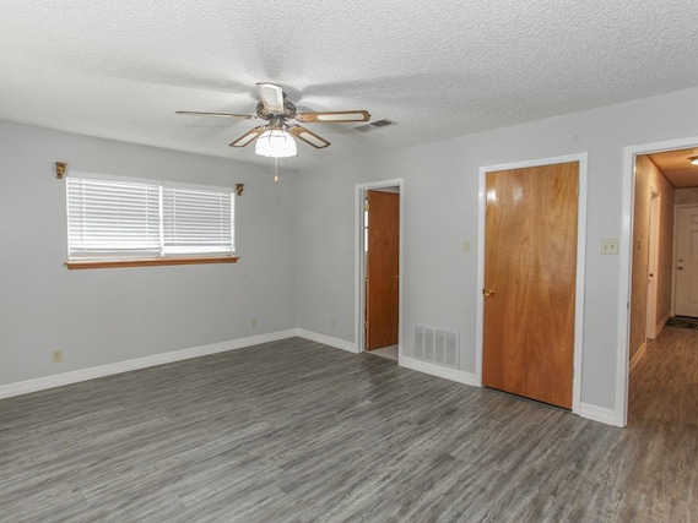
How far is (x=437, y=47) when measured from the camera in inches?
85.8

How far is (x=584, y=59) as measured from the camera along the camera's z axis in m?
2.36

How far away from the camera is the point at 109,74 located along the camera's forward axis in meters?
2.46

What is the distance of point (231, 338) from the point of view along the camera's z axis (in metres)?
5.23

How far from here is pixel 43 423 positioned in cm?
307

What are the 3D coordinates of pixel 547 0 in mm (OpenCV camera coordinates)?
(871, -1150, 1780)

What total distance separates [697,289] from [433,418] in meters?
6.97

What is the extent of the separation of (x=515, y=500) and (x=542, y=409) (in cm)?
141

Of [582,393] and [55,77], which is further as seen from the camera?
[582,393]

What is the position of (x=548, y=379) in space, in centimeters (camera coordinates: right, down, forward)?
(176, 104, 358)

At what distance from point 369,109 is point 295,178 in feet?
9.44

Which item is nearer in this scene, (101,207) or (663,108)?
(663,108)

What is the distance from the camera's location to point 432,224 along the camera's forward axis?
4340 millimetres

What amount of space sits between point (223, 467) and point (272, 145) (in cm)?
217

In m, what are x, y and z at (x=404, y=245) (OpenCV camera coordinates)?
(0.63, -0.18, 4.62)

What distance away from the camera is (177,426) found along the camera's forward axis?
3.07 metres

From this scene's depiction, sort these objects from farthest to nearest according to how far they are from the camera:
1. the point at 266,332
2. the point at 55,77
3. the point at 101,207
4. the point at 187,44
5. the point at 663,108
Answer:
1. the point at 266,332
2. the point at 101,207
3. the point at 663,108
4. the point at 55,77
5. the point at 187,44

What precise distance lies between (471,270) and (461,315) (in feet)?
1.60

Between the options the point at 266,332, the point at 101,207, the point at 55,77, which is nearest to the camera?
the point at 55,77

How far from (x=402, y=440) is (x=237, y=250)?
336 centimetres

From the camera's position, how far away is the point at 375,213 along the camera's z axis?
520cm

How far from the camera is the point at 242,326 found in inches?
210

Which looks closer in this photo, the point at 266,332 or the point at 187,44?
the point at 187,44
